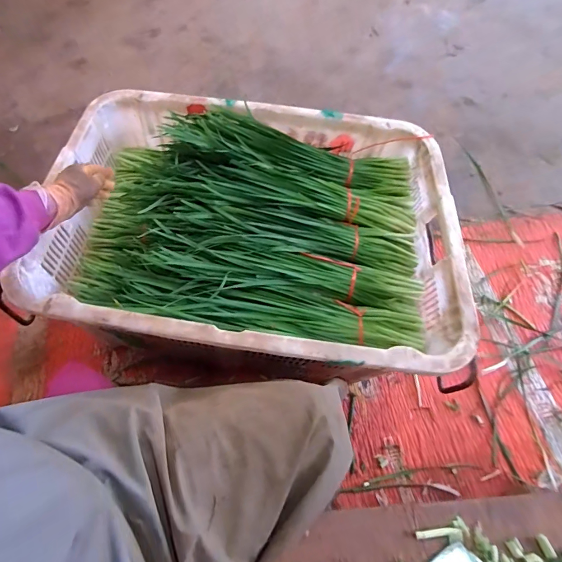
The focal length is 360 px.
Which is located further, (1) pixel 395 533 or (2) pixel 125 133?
(2) pixel 125 133

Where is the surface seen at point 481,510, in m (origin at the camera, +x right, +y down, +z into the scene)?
(0.222, 0.255, 0.473)

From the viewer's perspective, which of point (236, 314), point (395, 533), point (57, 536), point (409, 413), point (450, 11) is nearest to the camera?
point (57, 536)

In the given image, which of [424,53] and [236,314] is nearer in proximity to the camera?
[236,314]

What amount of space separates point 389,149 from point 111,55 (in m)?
1.139

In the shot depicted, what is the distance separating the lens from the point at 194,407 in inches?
17.43

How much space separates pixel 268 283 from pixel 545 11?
2051mm

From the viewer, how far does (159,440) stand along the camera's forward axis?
0.397 m

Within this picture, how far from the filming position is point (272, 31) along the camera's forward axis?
136.3 cm

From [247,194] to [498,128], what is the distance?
1.050 m

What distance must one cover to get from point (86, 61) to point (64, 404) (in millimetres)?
1313

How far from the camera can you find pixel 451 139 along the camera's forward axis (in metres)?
1.213

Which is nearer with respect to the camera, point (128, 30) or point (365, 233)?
point (365, 233)

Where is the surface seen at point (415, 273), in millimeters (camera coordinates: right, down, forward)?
(232, -19, 671)

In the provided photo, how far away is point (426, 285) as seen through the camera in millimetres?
642

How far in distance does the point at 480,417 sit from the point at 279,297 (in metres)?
0.548

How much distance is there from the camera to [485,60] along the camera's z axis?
143.0cm

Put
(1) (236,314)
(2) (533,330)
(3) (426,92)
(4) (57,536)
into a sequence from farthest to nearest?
(3) (426,92), (2) (533,330), (1) (236,314), (4) (57,536)

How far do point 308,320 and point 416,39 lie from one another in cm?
147.0

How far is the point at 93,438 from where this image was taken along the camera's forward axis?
0.380 metres

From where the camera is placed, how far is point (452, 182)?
3.747 feet

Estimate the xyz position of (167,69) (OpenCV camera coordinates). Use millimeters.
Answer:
(-429, -802, 1231)

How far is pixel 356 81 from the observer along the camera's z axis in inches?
51.06
